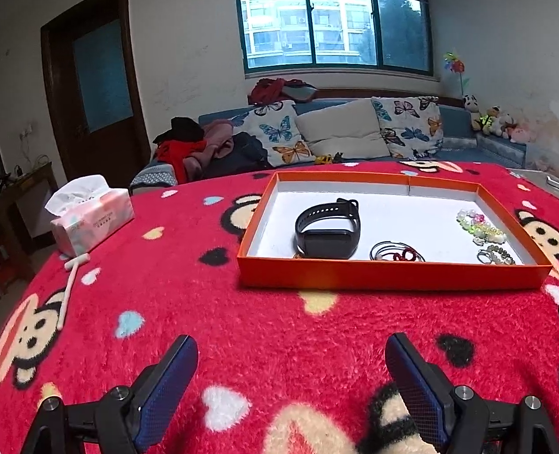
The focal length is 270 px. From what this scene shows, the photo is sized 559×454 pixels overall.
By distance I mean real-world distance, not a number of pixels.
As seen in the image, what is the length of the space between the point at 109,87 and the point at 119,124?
402mm

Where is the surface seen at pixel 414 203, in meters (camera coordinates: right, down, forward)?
(0.178, -0.035, 0.327)

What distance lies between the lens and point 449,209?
0.31m

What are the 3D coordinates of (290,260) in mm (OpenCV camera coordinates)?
(8, 25, 201)

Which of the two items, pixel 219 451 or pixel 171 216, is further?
pixel 171 216

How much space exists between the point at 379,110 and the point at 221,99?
3.727ft

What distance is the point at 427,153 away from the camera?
174.4cm

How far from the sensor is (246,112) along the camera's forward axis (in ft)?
5.54

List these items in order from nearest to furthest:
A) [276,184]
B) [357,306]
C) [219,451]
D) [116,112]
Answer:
[219,451]
[357,306]
[276,184]
[116,112]

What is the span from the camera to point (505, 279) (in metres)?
0.17

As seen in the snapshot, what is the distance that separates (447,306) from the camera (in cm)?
18.1

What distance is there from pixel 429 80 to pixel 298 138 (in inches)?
76.74

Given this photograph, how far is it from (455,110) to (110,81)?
117.23 inches

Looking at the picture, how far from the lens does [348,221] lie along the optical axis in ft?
0.98

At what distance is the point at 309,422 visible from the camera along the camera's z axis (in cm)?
11.9

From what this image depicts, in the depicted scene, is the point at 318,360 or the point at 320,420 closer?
the point at 320,420

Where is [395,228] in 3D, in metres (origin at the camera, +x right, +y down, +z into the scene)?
(0.127, -0.001, 0.279)

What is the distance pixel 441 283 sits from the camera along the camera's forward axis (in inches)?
7.40

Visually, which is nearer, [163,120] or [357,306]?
[357,306]

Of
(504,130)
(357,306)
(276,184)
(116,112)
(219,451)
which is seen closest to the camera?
(219,451)

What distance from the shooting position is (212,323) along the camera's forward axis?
19.3cm

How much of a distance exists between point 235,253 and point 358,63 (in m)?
2.92

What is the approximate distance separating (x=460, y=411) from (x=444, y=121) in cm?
240.5
